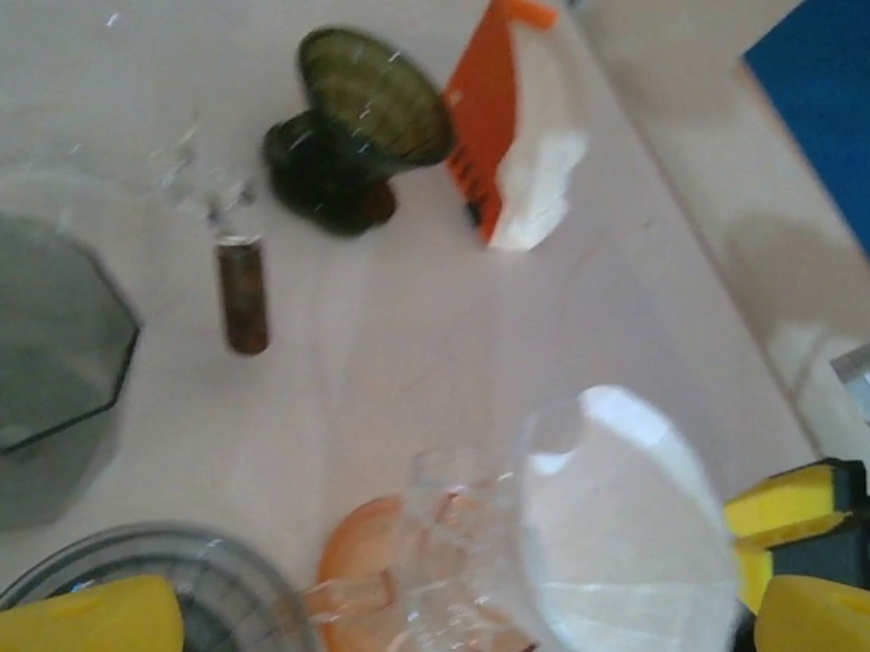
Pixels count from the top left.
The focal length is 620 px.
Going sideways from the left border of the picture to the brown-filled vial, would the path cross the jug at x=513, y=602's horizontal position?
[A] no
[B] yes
[A]
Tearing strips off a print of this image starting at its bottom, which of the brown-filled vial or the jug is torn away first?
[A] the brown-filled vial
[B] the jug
[B]
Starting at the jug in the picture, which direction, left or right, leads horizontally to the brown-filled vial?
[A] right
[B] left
[B]
